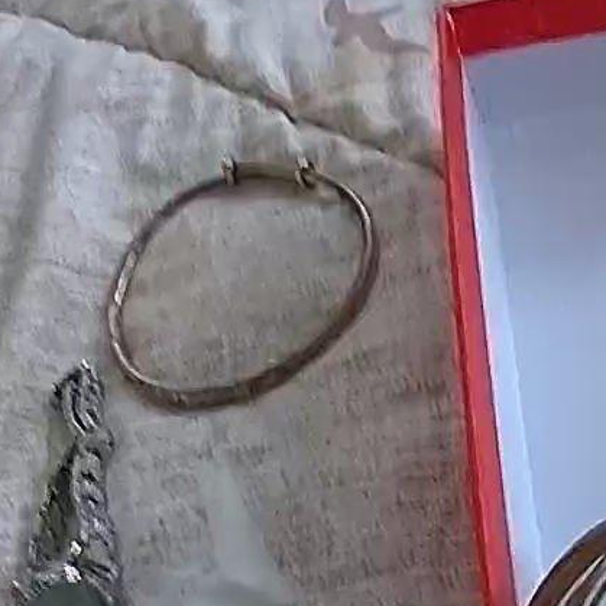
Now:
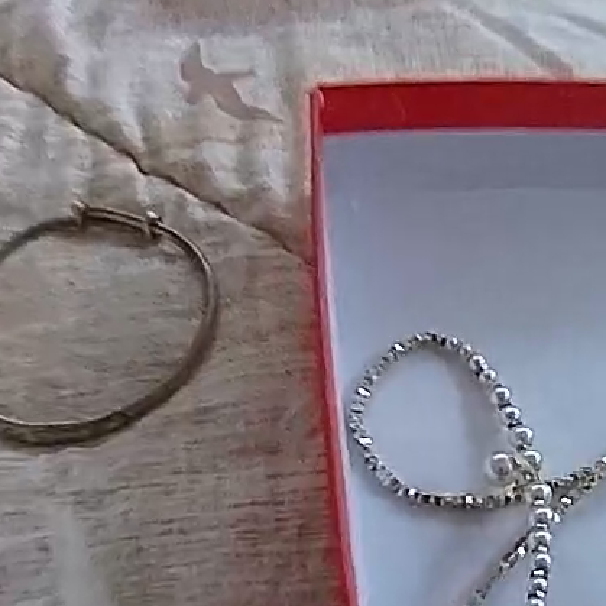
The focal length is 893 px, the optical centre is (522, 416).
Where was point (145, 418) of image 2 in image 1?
[305, 369]
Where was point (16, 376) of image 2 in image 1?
[174, 340]
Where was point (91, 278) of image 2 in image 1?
[246, 234]
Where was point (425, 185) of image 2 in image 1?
[586, 96]
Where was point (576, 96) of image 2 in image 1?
out of view
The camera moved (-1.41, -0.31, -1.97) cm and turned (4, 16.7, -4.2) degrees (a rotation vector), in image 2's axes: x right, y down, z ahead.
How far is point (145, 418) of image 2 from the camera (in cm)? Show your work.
Same point in image 1: (305, 369)
Lens distortion: too large to triangulate
Estimated depth ≈ 18.6 cm
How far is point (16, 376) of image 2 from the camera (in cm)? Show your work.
Same point in image 1: (174, 340)
Lens distortion: too large to triangulate
Estimated depth ≈ 18.5 cm
